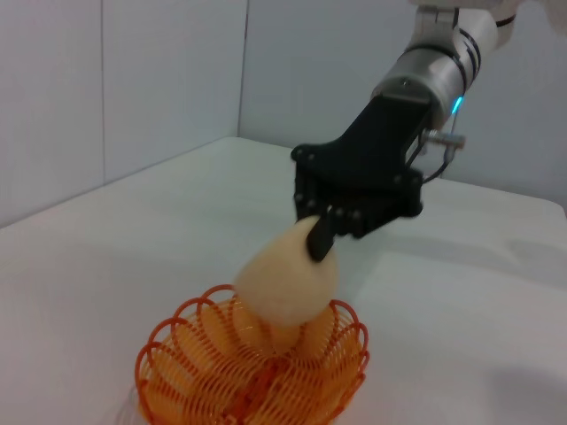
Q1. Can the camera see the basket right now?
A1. Yes.

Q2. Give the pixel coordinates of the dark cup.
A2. The camera can't see the dark cup from here.

